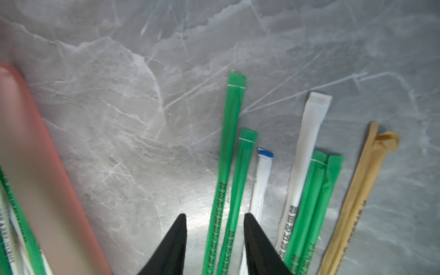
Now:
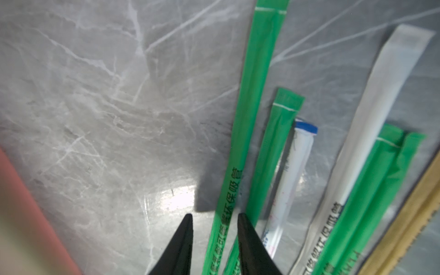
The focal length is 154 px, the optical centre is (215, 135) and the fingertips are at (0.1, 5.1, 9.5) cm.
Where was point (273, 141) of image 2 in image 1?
[241, 162]
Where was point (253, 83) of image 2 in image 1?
[229, 126]
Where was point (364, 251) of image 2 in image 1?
[320, 244]
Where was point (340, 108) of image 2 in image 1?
[287, 140]
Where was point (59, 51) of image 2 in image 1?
[111, 109]
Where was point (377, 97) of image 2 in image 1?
[308, 133]
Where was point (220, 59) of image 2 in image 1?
[209, 112]
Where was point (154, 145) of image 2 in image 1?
[168, 167]
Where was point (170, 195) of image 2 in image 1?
[178, 203]
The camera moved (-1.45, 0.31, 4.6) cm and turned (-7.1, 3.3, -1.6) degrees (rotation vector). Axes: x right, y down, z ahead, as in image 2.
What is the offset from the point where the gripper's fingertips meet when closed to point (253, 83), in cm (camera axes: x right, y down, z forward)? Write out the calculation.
Same point in image 1: (229, 126)
Lens distortion: small
With the camera's turn undone = (229, 126) rotated by (7.1, -3.3, 1.6) degrees = (221, 107)
Shift in x = 221 − 253 = -32 px
Pixels from centre = 221 − 215 = 6 px
Depth = (focal length × move right − pixels from centre × move ahead) ÷ shift = (154 × (-1.45) − 6 × 4.6) ÷ (-32) = (-223.3 − 27.6) ÷ (-32) = -250.9 ÷ (-32) = 7.8 cm
Right of the camera ≈ 1.9 cm
Down from the camera ≈ -2.5 cm
From the fingertips = (right, down, depth) − fingertips = (1.9, -2.5, 7.8) − (0.1, 5.1, 9.5) = (1.8, -7.6, -1.7) cm
Between the fingers? no
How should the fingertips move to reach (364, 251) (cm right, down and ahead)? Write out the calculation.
Same point in image 1: (320, 244)
Lens distortion: small
With the camera's turn undone = (320, 244) rotated by (7.1, -3.3, 1.6) degrees = (298, 217)
Shift in x = 298 − 364 = -66 px
Pixels from centre = 298 − 215 = 83 px
Depth = (focal length × move right − pixels from centre × move ahead) ÷ shift = (154 × (-1.45) − 83 × 4.6) ÷ (-66) = (-223.3 − 381.8) ÷ (-66) = -605.1 ÷ (-66) = 9.2 cm
Right of the camera ≈ 8.8 cm
Down from the camera ≈ 6.5 cm
From the fingertips = (right, down, depth) − fingertips = (8.8, 6.5, 9.2) − (0.1, 5.1, 9.5) = (8.7, 1.4, -0.3) cm
Between the fingers? no
